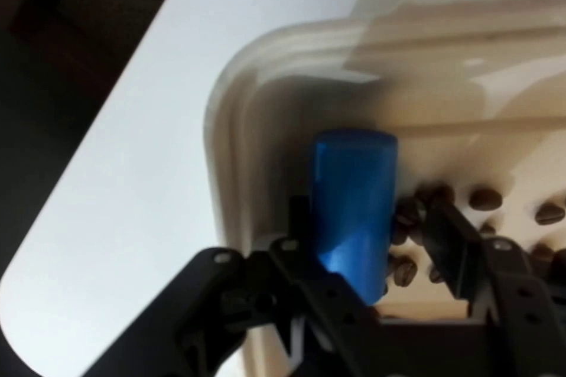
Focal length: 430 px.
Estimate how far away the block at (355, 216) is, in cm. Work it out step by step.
Physical size ≈ 2.8 cm
Opposite edges: (312, 214), (391, 218)
Size in the image = √((391 − 312)² + (218 − 214)²) = 79 px
Distance from the camera = focal length × physical size ÷ size in the image = 430 × 2.8 ÷ 79 = 15.2 cm
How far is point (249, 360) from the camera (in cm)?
16.2
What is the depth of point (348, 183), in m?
0.142
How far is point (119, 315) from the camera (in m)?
0.200
